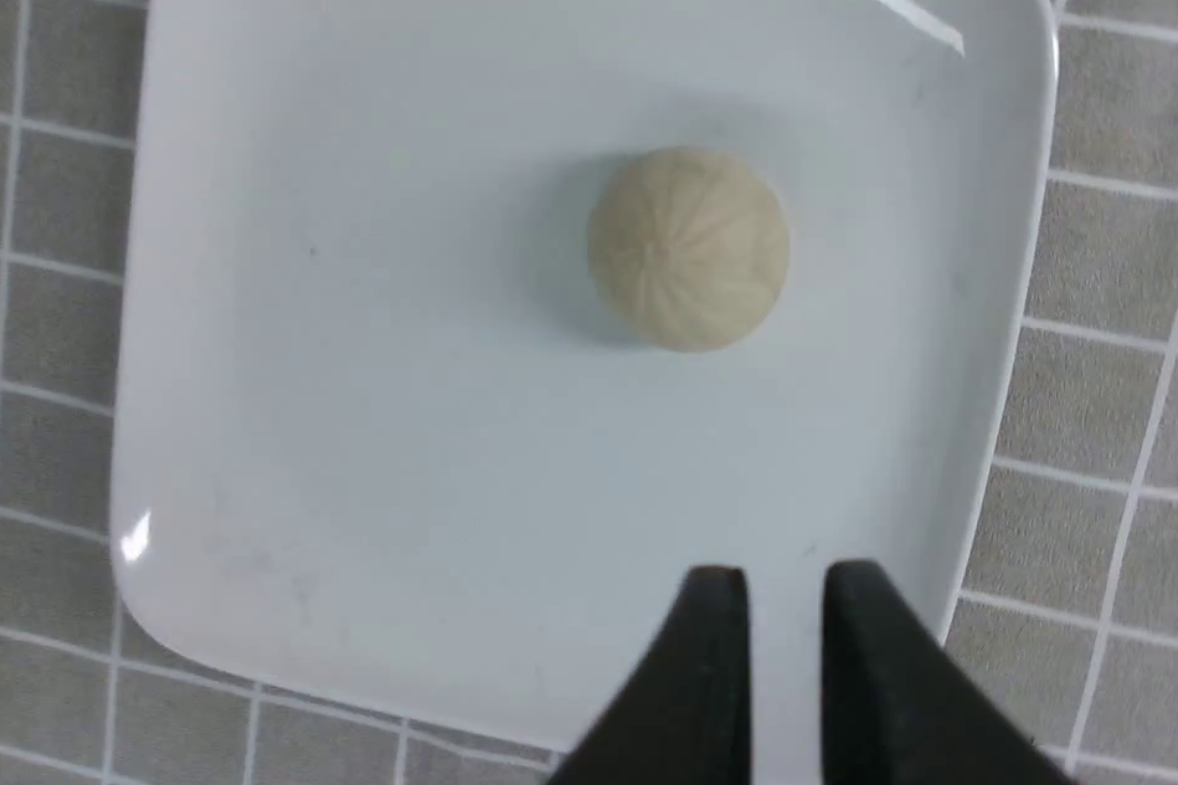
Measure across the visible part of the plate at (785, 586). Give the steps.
Actual span ≈ 25.6 cm
Edge pixels: (122, 337), (1016, 337)
Apparent span = 1016 - 122 = 894 px
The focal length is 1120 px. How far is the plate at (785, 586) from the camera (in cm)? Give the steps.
Depth = focal length × actual span / apparent span = 1120 × 25.6 / 894 = 32.1 cm
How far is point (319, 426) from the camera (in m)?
0.337
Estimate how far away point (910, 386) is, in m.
0.307
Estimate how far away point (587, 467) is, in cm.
32.6
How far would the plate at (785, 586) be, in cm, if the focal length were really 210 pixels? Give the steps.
Depth = focal length × actual span / apparent span = 210 × 25.6 / 894 = 6.0 cm
